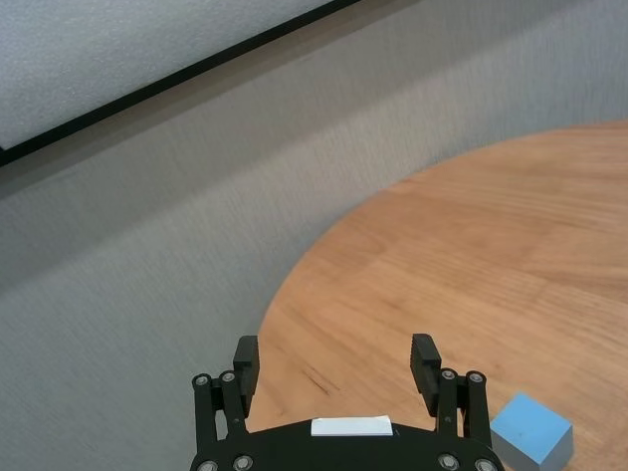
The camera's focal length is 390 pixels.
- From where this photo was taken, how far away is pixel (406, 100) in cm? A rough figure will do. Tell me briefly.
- The camera sees pixel (406, 100) at a depth of 53 cm.
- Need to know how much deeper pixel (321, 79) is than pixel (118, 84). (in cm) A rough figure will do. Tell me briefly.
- Measured from the camera, pixel (321, 79) sits behind pixel (118, 84) by 9 cm.
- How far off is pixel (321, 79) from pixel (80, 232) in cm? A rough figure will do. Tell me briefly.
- The vector from pixel (80, 232) to pixel (321, 79) has a length of 34 cm.
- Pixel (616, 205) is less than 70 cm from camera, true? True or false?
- true
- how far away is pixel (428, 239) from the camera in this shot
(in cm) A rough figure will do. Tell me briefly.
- From the viewpoint of this photo, pixel (428, 239) is 43 cm away.
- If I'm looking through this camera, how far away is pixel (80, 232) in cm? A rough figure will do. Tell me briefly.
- Looking through the camera, pixel (80, 232) is about 44 cm away.
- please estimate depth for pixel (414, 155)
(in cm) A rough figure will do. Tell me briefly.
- Relative to the camera, pixel (414, 155) sits at a depth of 57 cm.
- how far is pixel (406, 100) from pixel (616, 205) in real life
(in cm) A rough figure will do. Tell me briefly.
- The distance separating pixel (616, 205) and pixel (406, 100) is roughly 28 cm.
